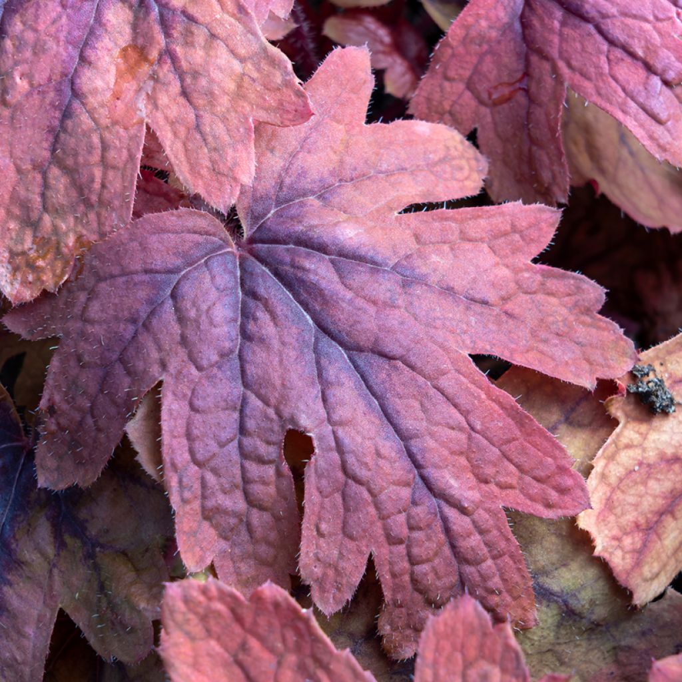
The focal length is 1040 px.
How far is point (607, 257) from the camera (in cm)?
20.5
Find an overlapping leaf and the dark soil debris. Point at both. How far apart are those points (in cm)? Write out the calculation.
Overlapping leaf: at (335, 363), depth ≈ 14.4 cm
Dark soil debris: at (652, 390), depth ≈ 15.6 cm
Offset in the image plane ≈ 4.8 cm
Depth offset = 15.6 − 14.4 = 1.2 cm
Straight-line distance = √(offset in the image plane² + depth offset²) = √(4.8² + 1.2²) = 4.9 cm
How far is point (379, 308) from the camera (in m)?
0.146
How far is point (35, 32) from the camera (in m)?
0.143
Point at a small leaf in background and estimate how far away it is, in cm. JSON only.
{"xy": [384, 47], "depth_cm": 17.7}
